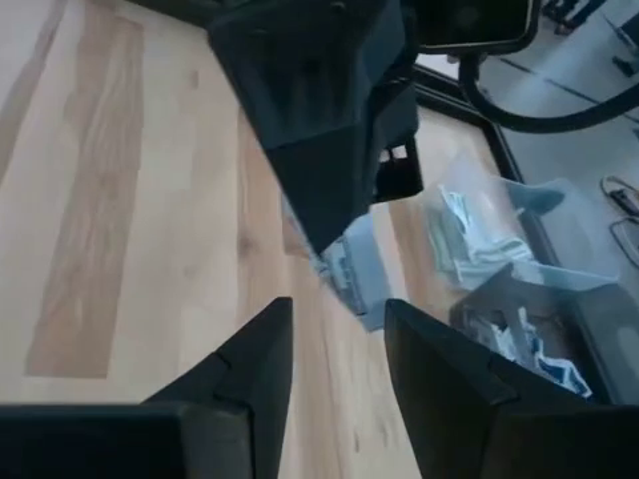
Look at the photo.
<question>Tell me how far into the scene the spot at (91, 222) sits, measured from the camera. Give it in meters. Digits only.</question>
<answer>0.316</answer>
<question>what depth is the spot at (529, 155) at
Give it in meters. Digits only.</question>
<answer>0.632</answer>
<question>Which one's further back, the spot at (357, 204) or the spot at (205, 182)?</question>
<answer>spot at (205, 182)</answer>
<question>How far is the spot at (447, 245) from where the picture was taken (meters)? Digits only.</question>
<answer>0.479</answer>
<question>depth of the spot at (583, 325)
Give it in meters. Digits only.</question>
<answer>0.500</answer>
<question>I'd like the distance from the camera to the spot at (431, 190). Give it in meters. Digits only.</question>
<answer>0.522</answer>
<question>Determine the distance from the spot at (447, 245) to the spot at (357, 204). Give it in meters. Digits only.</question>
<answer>0.378</answer>
